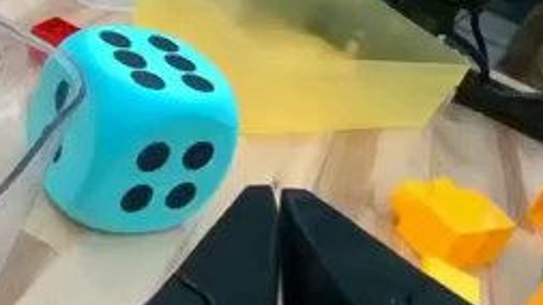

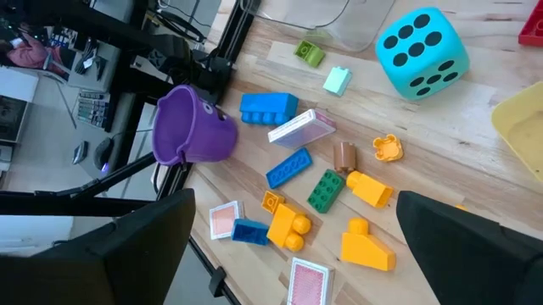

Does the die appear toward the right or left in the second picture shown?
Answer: right
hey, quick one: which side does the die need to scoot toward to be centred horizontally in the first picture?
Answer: right
